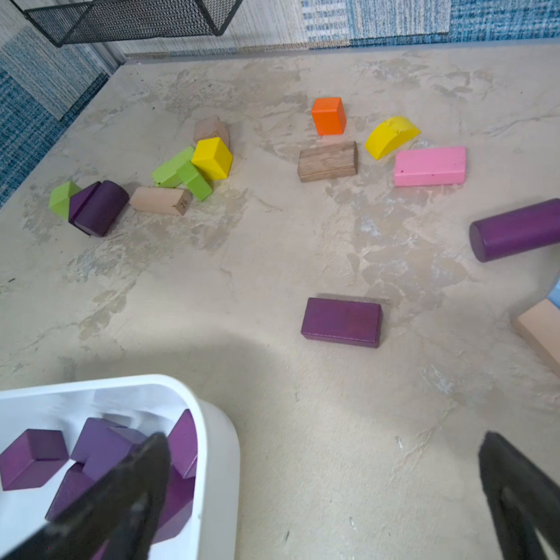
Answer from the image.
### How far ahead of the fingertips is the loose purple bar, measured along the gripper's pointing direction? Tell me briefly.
Close to 138 millimeters.

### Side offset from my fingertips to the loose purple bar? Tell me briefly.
Probably 10 millimeters to the right.

